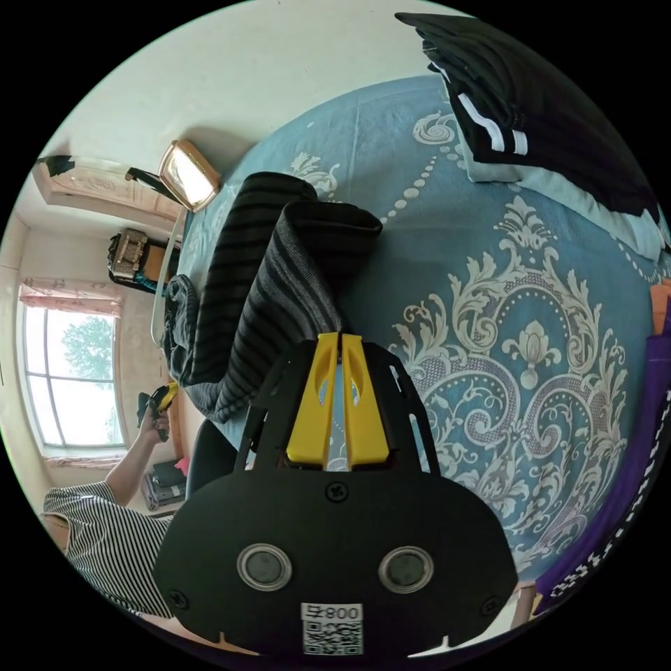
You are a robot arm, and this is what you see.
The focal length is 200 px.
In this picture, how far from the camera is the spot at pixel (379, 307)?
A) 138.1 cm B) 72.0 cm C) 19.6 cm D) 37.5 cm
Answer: C) 19.6 cm
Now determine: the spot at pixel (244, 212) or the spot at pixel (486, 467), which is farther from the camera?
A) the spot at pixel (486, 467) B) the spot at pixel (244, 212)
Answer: B) the spot at pixel (244, 212)
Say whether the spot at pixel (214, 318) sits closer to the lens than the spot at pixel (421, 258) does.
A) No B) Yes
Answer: A) No
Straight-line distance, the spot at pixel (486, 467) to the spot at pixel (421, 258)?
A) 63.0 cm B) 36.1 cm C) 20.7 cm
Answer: C) 20.7 cm
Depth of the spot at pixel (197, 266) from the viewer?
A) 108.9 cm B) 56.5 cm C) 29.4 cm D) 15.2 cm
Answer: B) 56.5 cm
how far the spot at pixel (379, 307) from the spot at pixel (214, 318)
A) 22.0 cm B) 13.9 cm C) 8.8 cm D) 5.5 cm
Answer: A) 22.0 cm
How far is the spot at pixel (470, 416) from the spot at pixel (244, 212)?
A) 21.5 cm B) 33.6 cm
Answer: B) 33.6 cm
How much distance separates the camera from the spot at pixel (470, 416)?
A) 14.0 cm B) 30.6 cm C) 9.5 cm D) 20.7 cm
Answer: A) 14.0 cm
